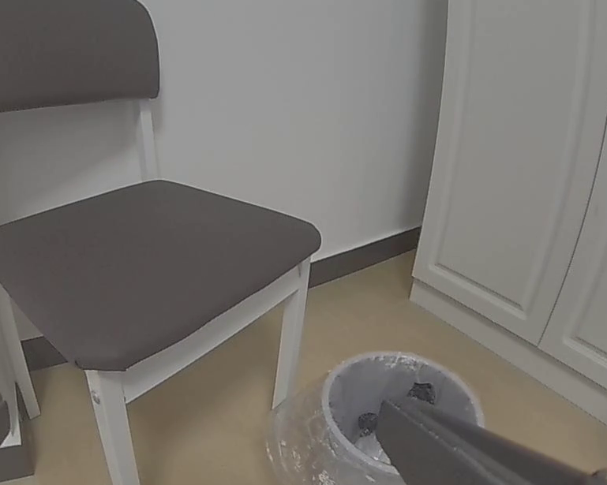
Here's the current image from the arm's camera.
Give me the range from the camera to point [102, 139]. 69.6 centimeters
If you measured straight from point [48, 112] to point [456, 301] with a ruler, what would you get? 109.2 centimeters
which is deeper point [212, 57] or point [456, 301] Point [456, 301]
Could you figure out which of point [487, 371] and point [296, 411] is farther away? Point [487, 371]
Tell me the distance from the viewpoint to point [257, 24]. 82.9 centimeters
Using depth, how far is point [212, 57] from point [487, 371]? 98.6 centimeters
